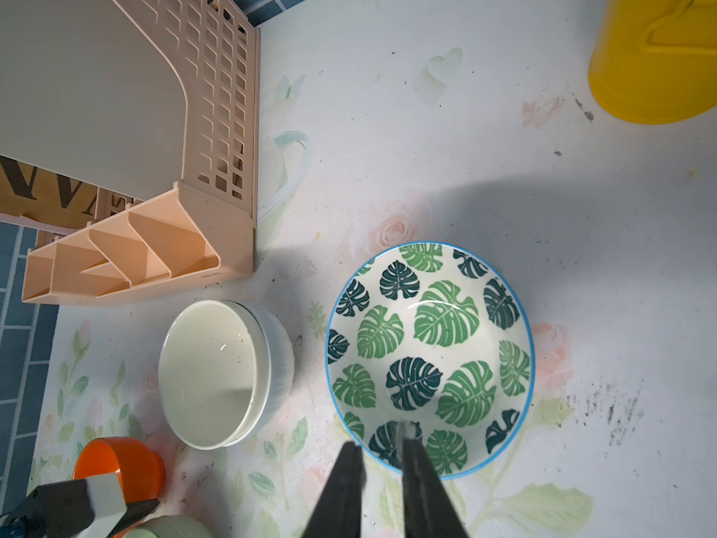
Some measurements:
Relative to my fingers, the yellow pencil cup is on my right.
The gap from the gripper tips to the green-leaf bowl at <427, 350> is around 134 millimetres.
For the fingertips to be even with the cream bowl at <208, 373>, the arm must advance 163 millimetres.
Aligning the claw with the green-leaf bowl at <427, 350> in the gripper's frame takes 38 millimetres to the right and 56 millimetres down.
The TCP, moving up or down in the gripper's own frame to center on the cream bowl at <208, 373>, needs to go 122 millimetres down.
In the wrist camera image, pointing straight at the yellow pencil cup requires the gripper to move up.
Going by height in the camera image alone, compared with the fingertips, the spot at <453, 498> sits lower.
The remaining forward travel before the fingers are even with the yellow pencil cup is 140 millimetres.
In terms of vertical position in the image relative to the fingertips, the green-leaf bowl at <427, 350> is further up.
